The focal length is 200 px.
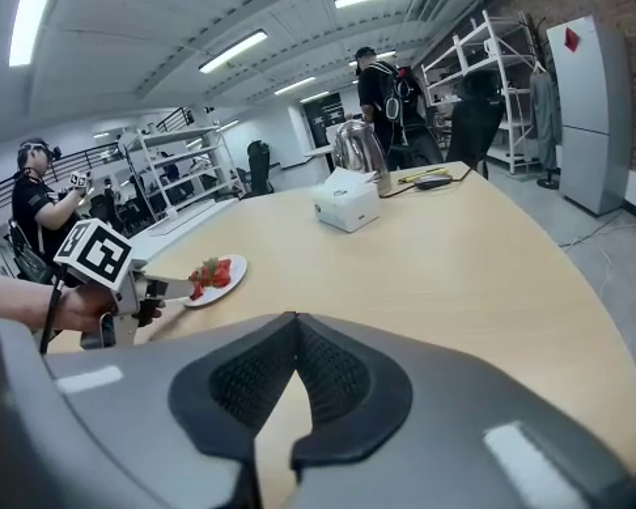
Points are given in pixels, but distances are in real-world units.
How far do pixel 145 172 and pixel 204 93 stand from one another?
2.637 metres

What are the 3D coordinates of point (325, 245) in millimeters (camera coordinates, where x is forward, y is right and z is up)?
(384, 14, 17)

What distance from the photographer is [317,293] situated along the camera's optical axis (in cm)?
28.3

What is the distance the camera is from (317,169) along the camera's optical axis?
4896mm

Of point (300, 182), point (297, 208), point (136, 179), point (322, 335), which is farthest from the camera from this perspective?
point (300, 182)

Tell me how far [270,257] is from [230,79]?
495.9cm

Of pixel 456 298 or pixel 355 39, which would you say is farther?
pixel 355 39

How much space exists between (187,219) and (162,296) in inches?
31.99

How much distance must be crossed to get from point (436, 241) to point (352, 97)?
5859mm

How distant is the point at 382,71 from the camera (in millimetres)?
1050

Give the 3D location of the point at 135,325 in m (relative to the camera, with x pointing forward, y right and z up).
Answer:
(0.212, -0.249, -0.111)

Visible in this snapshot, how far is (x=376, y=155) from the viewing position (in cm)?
46.9

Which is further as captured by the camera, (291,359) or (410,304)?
(410,304)

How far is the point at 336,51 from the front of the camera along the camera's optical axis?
3.066m

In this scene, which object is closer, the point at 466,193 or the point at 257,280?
the point at 257,280

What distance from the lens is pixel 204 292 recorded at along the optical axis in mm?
338

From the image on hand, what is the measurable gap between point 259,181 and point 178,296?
6.984 ft

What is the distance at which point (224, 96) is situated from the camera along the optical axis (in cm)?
359.4

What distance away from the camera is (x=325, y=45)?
2.533 m

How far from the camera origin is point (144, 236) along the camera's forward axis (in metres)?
0.933

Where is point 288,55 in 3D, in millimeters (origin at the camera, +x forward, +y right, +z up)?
(2710, -504, 3902)

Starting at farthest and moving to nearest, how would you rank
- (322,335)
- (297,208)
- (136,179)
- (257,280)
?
1. (136,179)
2. (297,208)
3. (257,280)
4. (322,335)

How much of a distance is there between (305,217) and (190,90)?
4.762 meters
